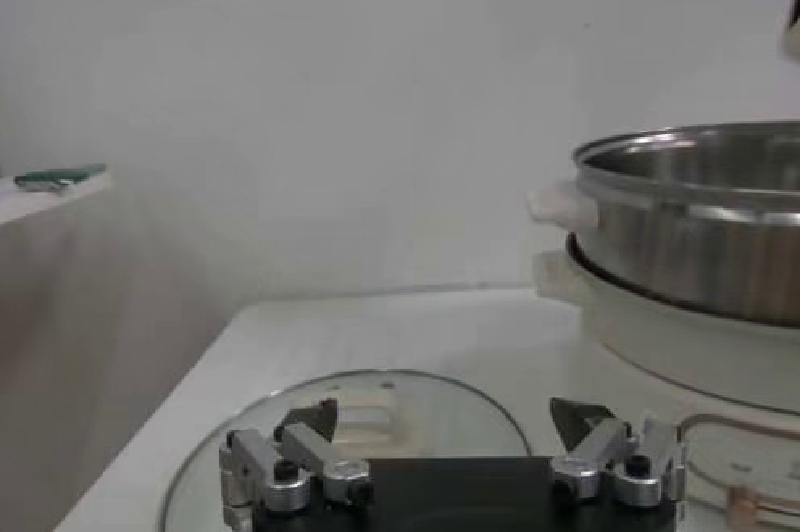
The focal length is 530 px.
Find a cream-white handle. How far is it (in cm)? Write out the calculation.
Pixel: (562, 286)
Opposite edges: (540, 296), (576, 271)
Size in the image = √((576 − 540)² + (296 − 271)²) = 44 px
Physical size ≈ 3.3 cm
Distance from the camera = focal length × physical size ÷ size in the image = 530 × 3.3 ÷ 44 = 39.8 cm
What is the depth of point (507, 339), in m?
0.61
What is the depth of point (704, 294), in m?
0.30
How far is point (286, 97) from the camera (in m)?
0.68
